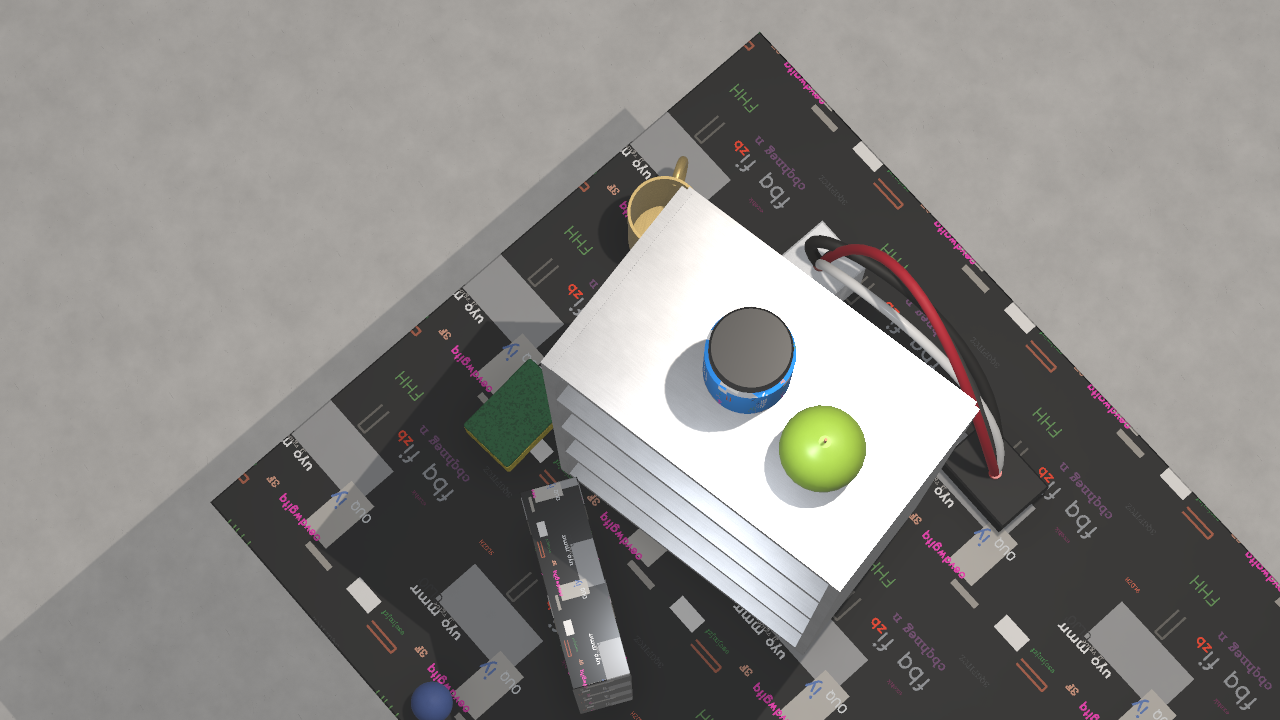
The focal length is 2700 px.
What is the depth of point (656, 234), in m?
2.31
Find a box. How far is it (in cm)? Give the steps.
Pixel: (578, 595)
Edges: (549, 603), (606, 587)
Size in the image = √((606 - 549)² + (603 - 587)²) = 59 px
Real size ≈ 5.6 cm
Depth = focal length × real size / size in the image = 2700 × 5.6 / 59 = 256.3 cm
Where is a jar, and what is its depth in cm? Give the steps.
Pixel: (749, 360)
Edges: (704, 355), (794, 365)
Size in the image = √((794 - 704)² + (365 - 355)²) = 91 px
Real size ≈ 7.3 cm
Depth = focal length × real size / size in the image = 2700 × 7.3 / 91 = 216.6 cm
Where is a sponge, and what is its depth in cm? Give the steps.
Pixel: (513, 417)
Edges: (495, 392), (542, 438)
Size in the image = √((542 - 495)² + (438 - 392)²) = 66 px
Real size ≈ 6.9 cm
Depth = focal length × real size / size in the image = 2700 × 6.9 / 66 = 282.3 cm
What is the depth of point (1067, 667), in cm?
278.8
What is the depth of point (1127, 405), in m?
3.70
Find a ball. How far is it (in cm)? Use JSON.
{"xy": [431, 701], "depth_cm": 274.0}
